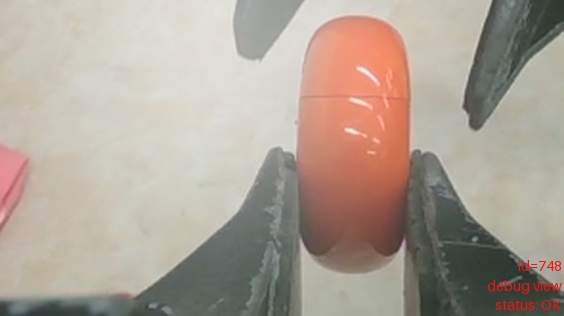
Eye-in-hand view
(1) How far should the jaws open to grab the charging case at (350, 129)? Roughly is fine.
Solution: 20 mm.
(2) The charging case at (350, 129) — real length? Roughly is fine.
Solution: 45 mm.
